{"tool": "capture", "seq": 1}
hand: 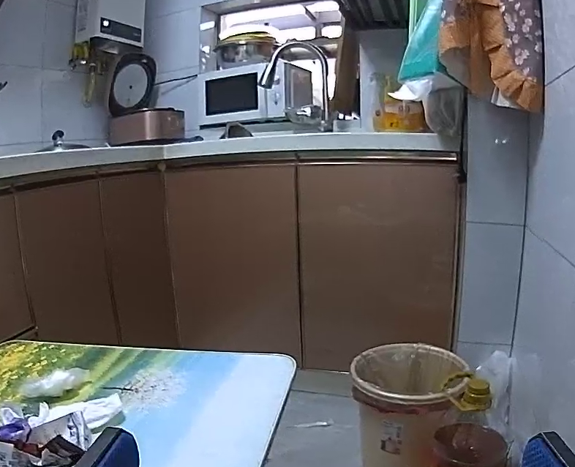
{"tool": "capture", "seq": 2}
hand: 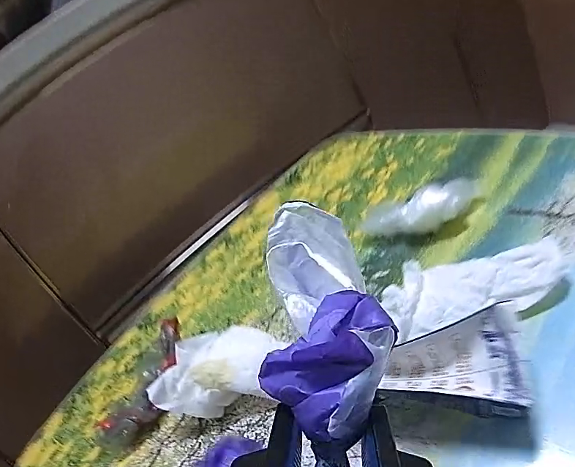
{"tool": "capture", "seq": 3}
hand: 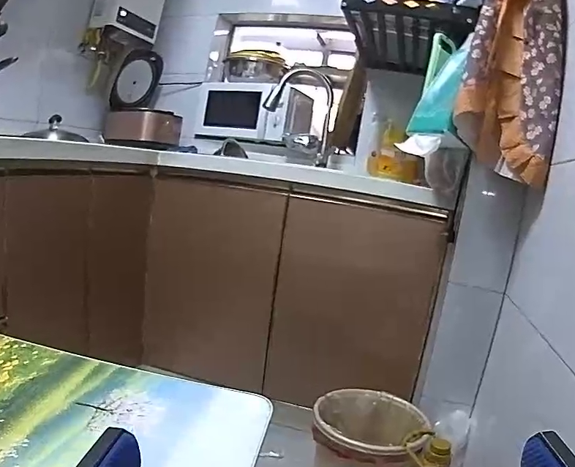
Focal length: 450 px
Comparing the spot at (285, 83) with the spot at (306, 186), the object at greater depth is the spot at (285, 83).
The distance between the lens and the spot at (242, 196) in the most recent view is 130.6 cm.
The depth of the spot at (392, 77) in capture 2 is 77.4 cm.
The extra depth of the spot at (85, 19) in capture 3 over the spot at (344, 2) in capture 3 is 39.8 cm.
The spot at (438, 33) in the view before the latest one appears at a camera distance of 80.9 cm.
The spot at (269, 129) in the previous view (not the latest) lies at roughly 67.4 cm from the camera.
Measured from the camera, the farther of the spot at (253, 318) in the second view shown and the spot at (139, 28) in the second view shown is the spot at (139, 28) in the second view shown.
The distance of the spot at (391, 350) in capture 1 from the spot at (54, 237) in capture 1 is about 85.8 cm.
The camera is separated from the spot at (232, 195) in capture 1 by 134.4 cm.
